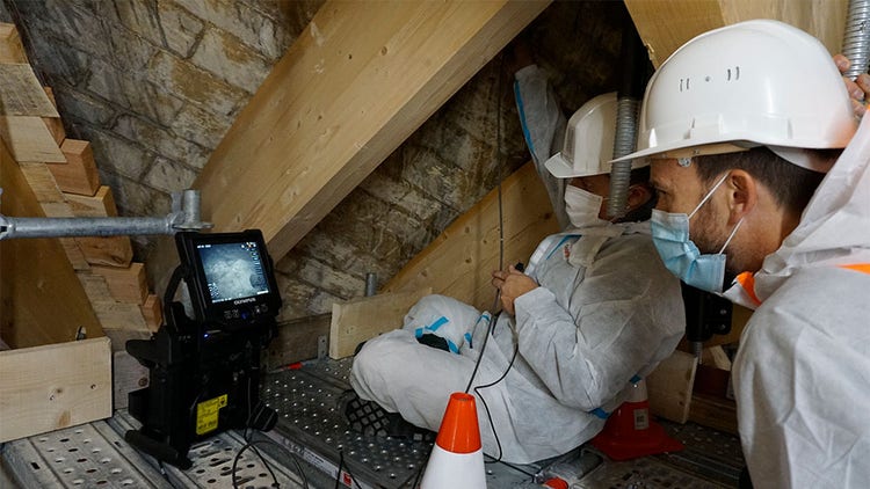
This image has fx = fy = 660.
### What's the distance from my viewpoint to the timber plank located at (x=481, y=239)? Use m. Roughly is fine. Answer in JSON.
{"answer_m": 1.76}

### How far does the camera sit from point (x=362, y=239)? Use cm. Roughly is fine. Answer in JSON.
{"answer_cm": 185}

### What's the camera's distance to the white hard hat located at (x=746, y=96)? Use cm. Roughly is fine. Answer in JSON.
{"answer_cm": 80}

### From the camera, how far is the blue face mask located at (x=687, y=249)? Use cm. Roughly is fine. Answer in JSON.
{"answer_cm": 87}

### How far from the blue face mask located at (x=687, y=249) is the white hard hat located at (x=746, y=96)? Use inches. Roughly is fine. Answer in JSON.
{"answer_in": 8}

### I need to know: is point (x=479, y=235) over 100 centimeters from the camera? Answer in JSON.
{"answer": true}

